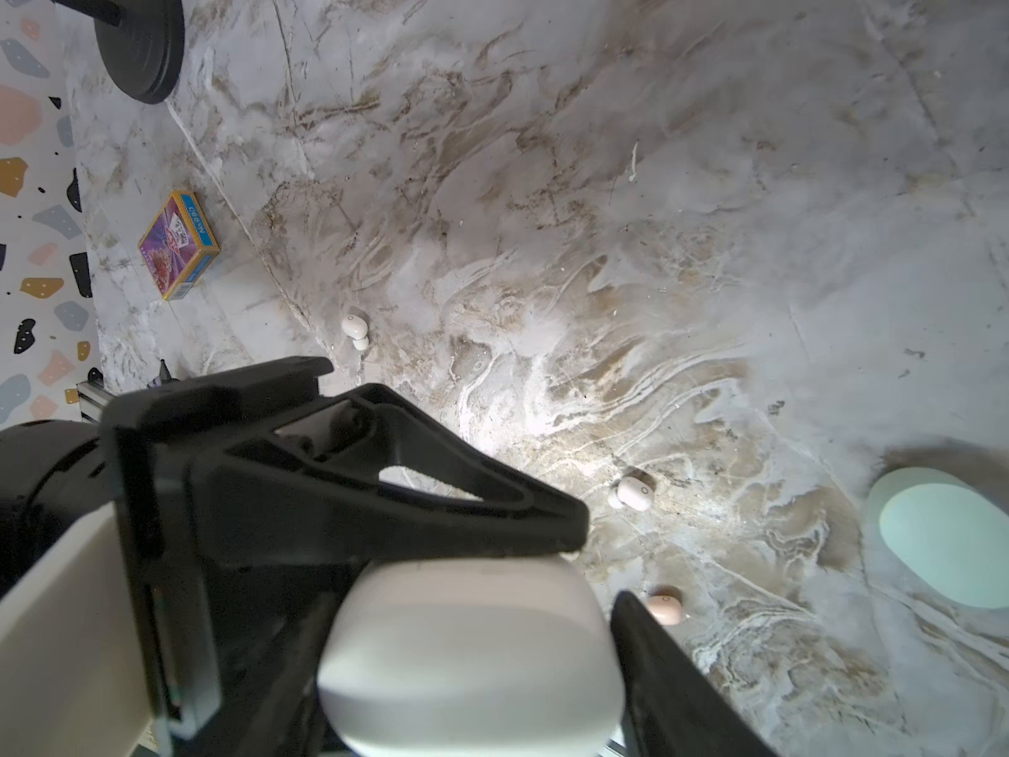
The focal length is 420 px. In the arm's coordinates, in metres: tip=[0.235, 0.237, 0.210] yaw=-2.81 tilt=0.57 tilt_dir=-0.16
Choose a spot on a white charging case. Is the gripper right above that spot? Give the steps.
White charging case: pixel (469, 655)
Where the gripper would land: (471, 616)
Offset right in the image ≈ 0.008 m
Offset up in the image ≈ 0.008 m, after correcting for the viewing angle (in raw pixels, the point is below the landing spot)
Image right, in the arm's axes = (cos(yaw), sin(yaw)) = (cos(-2.81), sin(-2.81)) = (-0.946, -0.326)
Image up, in the arm's axes = (-sin(yaw), cos(yaw)) = (0.326, -0.946)
Move = offset right × image right + offset up × image up = 0.008 × (-0.946, -0.326) + 0.008 × (0.326, -0.946) = (-0.005, -0.010) m
New position = tip + move = (0.235, 0.237) + (-0.005, -0.010) = (0.230, 0.227) m
Distance to move = √((-0.005)² + (-0.010)²) = 0.011 m
Lined up (within 0.02 m)? 0.011 < 0.02, so yes
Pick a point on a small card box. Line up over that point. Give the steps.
Small card box: pixel (179, 246)
Where the gripper would land: (471, 616)
Offset right in the image ≈ -0.405 m
Offset up in the image ≈ 0.097 m
Image right, in the arm's axes = (cos(yaw), sin(yaw)) = (cos(-2.81), sin(-2.81)) = (-0.946, -0.326)
Image up, in the arm's axes = (-sin(yaw), cos(yaw)) = (0.326, -0.946)
Move = offset right × image right + offset up × image up = -0.405 × (-0.946, -0.326) + 0.097 × (0.326, -0.946) = (0.415, 0.040) m
New position = tip + move = (0.235, 0.237) + (0.415, 0.040) = (0.650, 0.277) m
Distance to move = √(0.415² + 0.040²) = 0.417 m
Lined up before moving (within 0.02 m)? 0.417 ≥ 0.02, so no
